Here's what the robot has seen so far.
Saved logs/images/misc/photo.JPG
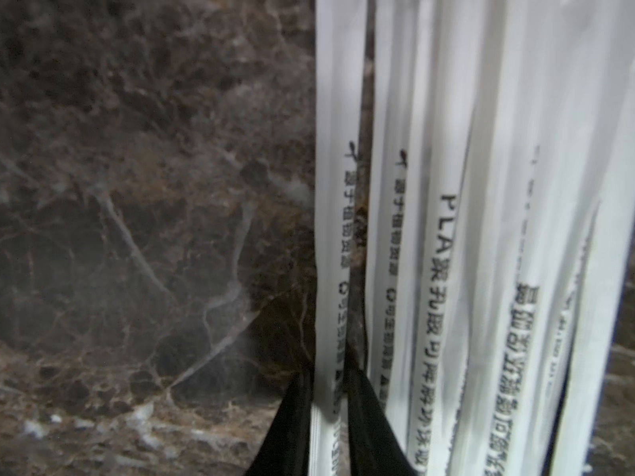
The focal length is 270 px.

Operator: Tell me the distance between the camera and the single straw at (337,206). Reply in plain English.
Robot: Relative to the camera, the single straw at (337,206) sits at a depth of 7.8cm.
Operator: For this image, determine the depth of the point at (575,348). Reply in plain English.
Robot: From the lens, the point at (575,348) is about 8.2cm away.
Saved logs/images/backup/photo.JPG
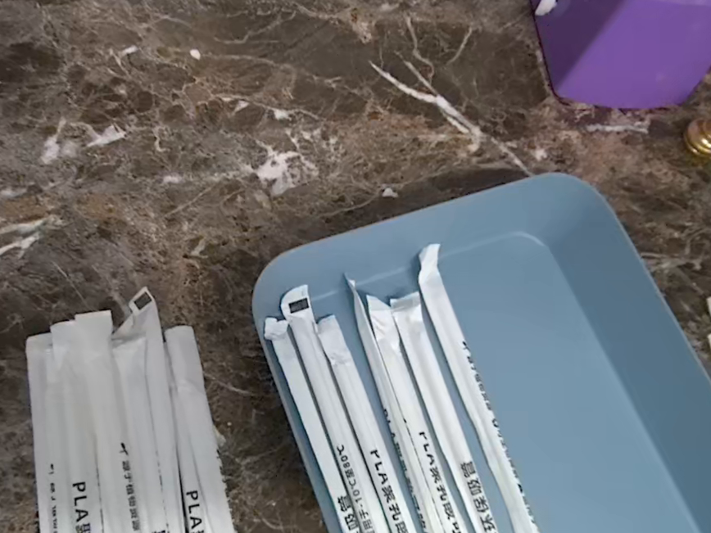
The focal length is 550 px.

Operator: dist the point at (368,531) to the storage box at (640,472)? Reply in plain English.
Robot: The distance from the point at (368,531) to the storage box at (640,472) is 14.2cm.
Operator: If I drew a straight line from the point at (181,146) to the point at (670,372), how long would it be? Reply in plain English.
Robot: The point at (181,146) and the point at (670,372) sit about 26.7cm from each other.
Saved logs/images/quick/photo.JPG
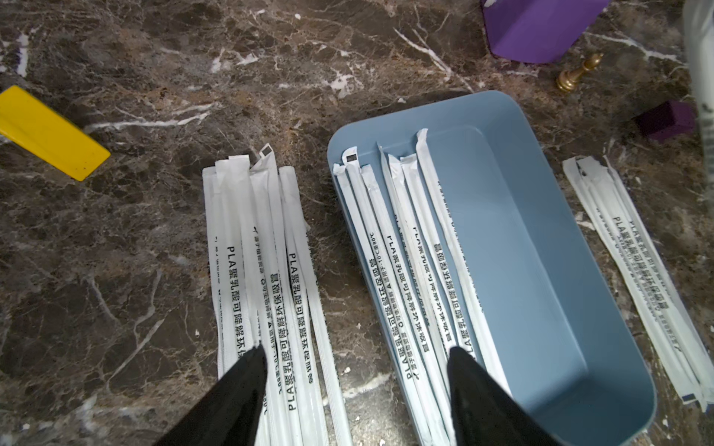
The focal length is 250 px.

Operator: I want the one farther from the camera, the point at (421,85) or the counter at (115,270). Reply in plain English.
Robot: Of the point at (421,85) and the counter at (115,270), the camera is farther from the point at (421,85).
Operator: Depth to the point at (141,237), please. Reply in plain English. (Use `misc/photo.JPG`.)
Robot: The z-distance from the camera to the point at (141,237) is 8.5cm.
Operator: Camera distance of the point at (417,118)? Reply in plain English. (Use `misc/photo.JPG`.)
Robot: The estimated depth of the point at (417,118) from the camera is 6.8cm.
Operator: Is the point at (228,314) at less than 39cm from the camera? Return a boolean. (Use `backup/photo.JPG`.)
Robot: True
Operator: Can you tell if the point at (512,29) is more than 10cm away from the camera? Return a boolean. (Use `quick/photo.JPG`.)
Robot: True
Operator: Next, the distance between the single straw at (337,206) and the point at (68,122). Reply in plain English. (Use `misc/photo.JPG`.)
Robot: Measured in 3D, the distance from the single straw at (337,206) to the point at (68,122) is 8.1cm.
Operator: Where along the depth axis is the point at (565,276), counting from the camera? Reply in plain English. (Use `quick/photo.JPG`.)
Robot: Relative to the camera, the point at (565,276) sits at a depth of 22.2cm.
